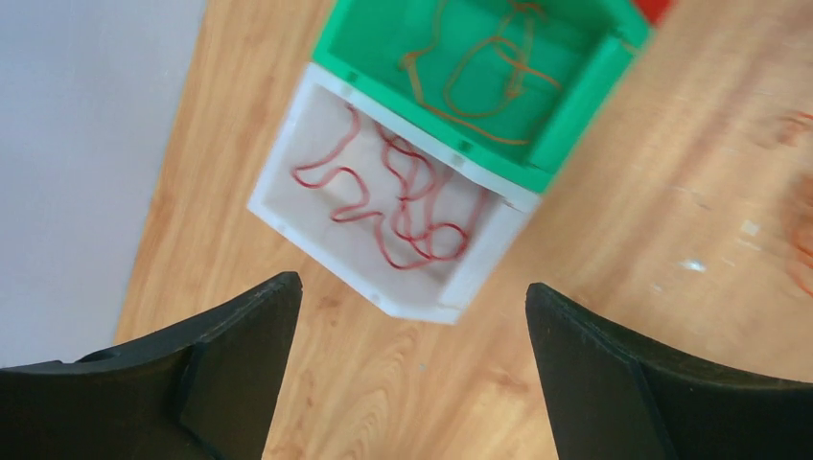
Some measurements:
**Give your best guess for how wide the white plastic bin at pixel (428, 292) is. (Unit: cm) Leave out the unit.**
11.8

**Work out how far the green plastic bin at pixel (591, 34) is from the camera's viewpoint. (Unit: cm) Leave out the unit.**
28.0

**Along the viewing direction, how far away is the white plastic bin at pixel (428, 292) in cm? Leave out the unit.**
32.4

